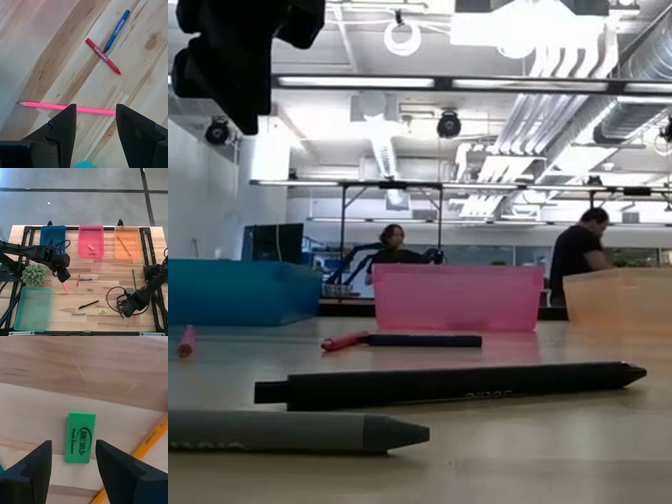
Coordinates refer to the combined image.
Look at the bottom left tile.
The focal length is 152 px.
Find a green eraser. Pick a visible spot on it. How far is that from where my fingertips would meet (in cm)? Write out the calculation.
Where the fingertips would meet: pixel (76, 446), depth ≈ 10.9 cm
Green eraser: pixel (79, 437), depth ≈ 11.5 cm
Ahead = object depth - fingertip depth = 11.5 - 10.9 = 0.6 cm
Right of the fingertips ≈ 0.3 cm
Down from the fingertips ≈ -0.6 cm
Straight-line distance = √(ahead² + right² + down²) = √(0.6² + 0.3² + (-0.6)²) = 0.9 cm
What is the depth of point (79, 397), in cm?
10.9
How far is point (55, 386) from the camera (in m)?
0.10
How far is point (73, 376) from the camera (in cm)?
10.3
